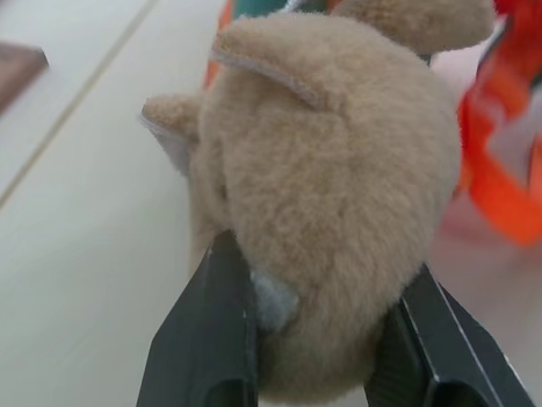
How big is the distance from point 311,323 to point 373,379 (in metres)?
0.02

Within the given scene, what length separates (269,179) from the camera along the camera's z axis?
0.237 feet

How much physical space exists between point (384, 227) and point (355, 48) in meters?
0.03

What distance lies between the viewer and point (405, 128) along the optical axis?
0.07m

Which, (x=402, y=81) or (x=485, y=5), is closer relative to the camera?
(x=402, y=81)

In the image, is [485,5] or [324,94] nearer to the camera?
[324,94]

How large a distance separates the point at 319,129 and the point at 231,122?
17mm

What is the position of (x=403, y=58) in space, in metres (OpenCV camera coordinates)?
(0.022, -0.025, 0.079)

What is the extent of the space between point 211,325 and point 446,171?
0.139ft

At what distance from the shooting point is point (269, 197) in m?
0.07

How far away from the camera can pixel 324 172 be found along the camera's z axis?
0.227ft

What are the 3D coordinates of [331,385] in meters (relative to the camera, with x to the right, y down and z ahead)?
(0.009, 0.028, 0.071)

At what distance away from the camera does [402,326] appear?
64 mm

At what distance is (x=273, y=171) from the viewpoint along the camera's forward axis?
7.2 centimetres

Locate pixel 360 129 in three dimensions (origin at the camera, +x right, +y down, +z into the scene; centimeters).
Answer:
(1.3, -1.1, 7.0)

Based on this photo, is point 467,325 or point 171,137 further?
point 171,137

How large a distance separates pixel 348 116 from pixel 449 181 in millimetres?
19

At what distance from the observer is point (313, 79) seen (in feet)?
0.24

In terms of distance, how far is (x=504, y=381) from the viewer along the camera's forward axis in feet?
0.20

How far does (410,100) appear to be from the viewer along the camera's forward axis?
0.242 feet
